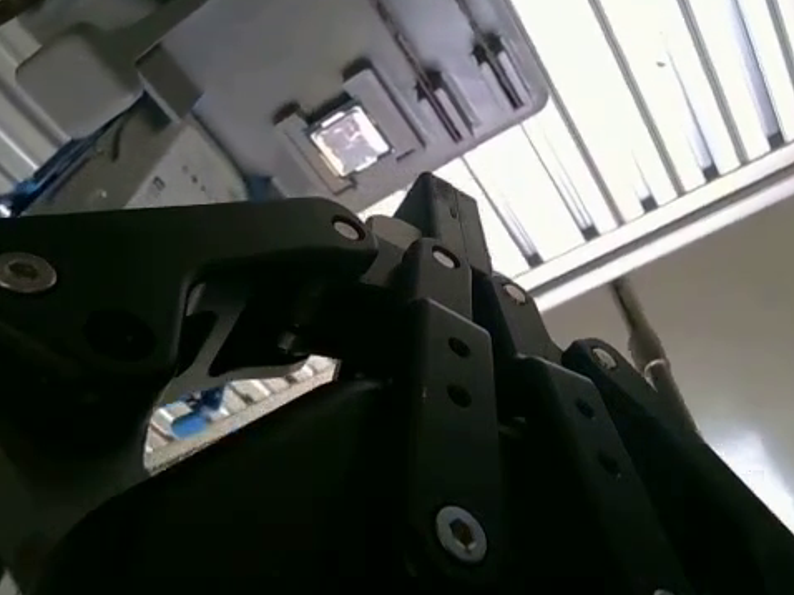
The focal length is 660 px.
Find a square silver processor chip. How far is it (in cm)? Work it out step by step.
Position in the image: (346, 138)
Endpoints: (331, 115), (368, 167)
Size in pixels = sqrt((368 - 331)**2 + (167 - 115)**2) = 64 px
Real size ~ 3.5 cm
Depth = focal length * real size / size in pixels = 660 * 3.5 / 64 = 36.1 cm
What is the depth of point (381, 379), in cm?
9.0
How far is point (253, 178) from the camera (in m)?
0.379
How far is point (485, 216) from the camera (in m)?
0.407
